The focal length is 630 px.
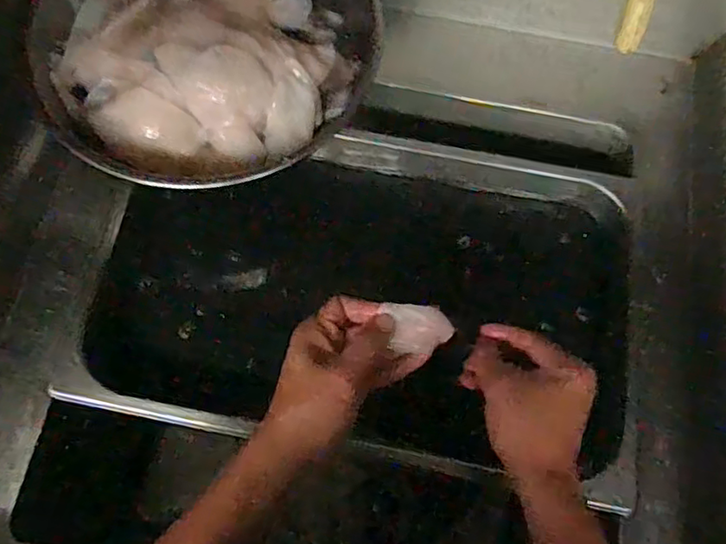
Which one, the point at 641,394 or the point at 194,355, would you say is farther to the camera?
the point at 194,355

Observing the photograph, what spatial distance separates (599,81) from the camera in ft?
2.23

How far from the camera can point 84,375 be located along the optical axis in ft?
1.87

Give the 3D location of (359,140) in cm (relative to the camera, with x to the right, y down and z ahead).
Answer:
(-0.4, -14.2, 67.6)

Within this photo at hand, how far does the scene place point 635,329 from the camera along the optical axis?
0.59 m

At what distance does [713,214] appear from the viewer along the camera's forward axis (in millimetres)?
601

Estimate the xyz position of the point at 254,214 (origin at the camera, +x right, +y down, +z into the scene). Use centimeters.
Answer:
(-11.4, -6.1, 65.6)

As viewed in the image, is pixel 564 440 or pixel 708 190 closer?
pixel 564 440

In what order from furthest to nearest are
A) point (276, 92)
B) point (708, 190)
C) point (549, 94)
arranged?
1. point (549, 94)
2. point (708, 190)
3. point (276, 92)

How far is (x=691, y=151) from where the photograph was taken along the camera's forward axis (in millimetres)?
639

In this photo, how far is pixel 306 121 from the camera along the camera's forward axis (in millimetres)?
569

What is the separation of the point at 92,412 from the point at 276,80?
345 millimetres

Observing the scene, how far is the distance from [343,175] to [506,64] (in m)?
0.22

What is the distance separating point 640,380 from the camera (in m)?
0.57

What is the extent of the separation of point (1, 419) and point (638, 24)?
0.56 m

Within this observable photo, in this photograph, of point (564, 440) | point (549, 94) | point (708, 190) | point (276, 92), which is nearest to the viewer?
point (564, 440)

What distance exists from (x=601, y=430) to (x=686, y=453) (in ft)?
0.23

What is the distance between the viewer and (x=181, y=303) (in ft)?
2.04

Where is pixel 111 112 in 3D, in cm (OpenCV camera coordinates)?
(-22.2, -14.1, 55.0)

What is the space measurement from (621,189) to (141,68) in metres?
0.48

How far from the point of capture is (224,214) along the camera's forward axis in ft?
2.10

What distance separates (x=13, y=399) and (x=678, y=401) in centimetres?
57.3

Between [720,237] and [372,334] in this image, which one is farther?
[720,237]
